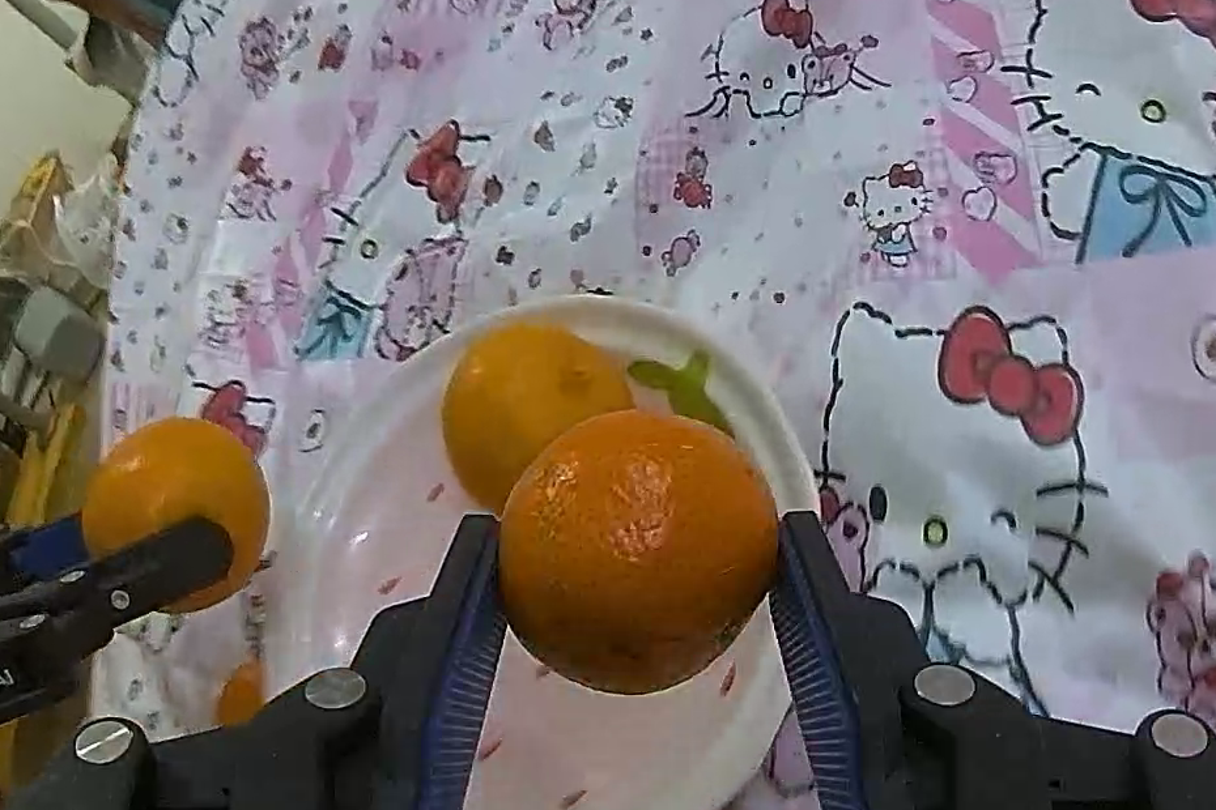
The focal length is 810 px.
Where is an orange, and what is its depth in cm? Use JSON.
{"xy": [640, 527], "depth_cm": 10.2}
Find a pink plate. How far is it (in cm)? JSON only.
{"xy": [589, 787], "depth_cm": 20.5}
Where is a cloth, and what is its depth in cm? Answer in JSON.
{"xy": [1155, 50], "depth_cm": 21.8}
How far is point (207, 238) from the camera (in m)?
0.42
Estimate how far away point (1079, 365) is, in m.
0.19
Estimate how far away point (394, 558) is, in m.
0.28
